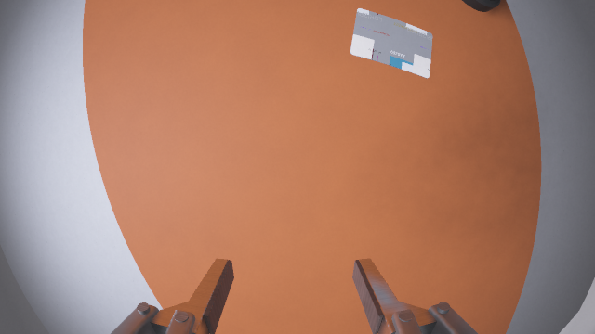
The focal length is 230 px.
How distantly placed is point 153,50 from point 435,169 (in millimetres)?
325

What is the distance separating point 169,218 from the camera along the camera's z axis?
0.224 metres

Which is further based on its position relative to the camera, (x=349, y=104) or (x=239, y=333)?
(x=239, y=333)

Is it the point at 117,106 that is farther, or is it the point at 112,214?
the point at 112,214

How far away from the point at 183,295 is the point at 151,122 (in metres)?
0.215

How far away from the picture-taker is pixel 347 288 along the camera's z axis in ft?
0.776

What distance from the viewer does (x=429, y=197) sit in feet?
0.717

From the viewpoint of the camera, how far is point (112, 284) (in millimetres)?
1032

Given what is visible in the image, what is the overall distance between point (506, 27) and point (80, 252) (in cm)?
208.5

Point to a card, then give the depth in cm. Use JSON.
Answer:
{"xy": [391, 43], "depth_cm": 19.3}

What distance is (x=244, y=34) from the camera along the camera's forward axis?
0.635ft

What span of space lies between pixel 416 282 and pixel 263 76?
290 mm

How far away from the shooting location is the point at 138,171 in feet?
0.708

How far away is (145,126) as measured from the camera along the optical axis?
0.208 meters

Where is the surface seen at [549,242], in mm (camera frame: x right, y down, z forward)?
(2034, 611, 991)

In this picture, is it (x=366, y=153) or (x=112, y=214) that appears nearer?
(x=366, y=153)

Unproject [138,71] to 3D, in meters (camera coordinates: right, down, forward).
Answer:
(-0.173, -0.104, 0.198)

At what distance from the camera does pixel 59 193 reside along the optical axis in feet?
3.077
